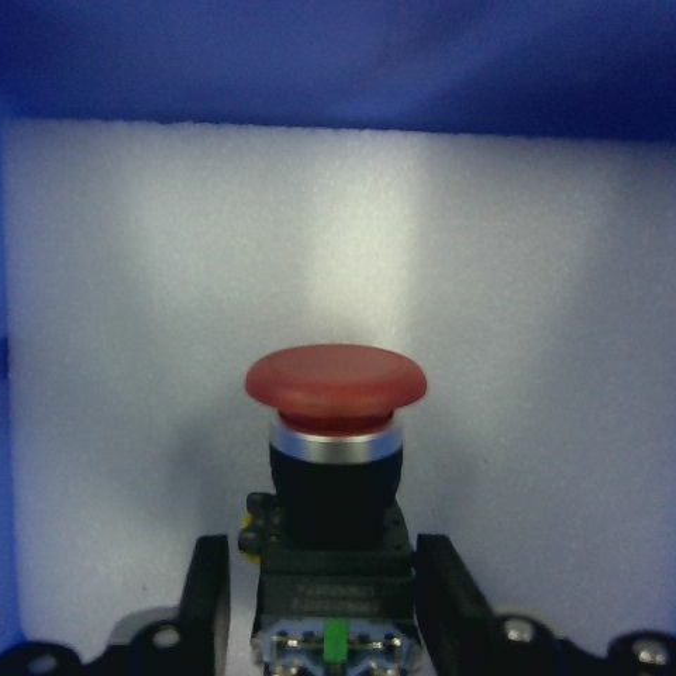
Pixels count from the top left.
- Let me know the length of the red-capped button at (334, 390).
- 4.0 centimetres
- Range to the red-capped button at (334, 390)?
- 13.3 centimetres
